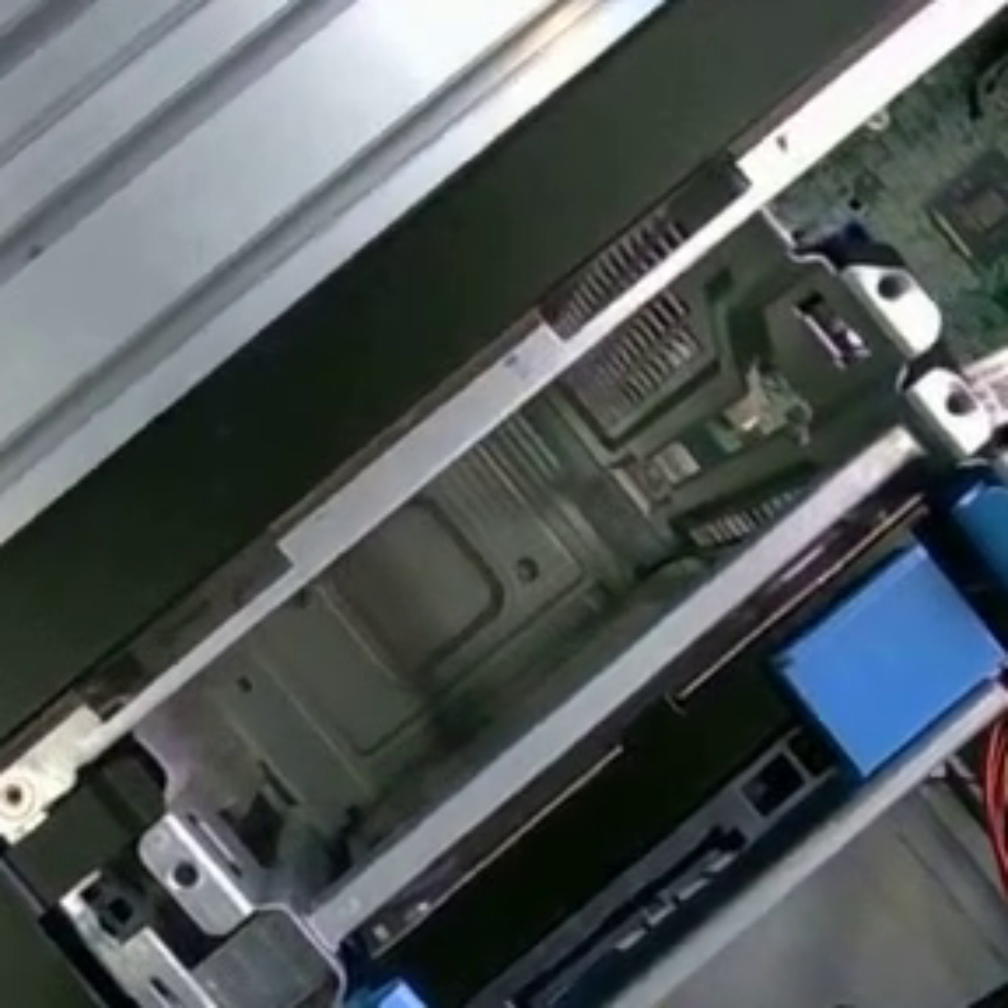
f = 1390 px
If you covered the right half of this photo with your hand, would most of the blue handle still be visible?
no
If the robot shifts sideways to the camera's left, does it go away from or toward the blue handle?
away from
